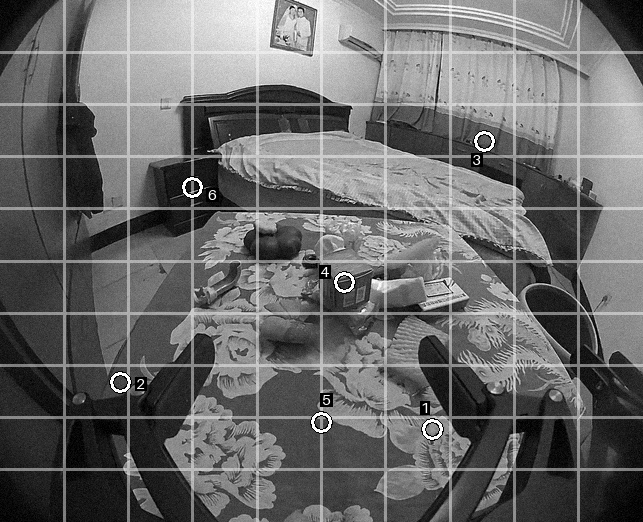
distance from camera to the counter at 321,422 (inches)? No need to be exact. 7
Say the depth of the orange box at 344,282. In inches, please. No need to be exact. 9
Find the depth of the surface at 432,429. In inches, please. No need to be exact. 7
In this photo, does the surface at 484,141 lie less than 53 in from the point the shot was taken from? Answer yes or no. No
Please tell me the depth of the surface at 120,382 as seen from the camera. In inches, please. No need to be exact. 7
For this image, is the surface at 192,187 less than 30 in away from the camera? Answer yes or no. No
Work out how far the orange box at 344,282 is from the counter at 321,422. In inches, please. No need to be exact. 5
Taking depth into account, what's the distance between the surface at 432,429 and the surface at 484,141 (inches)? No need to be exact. 137
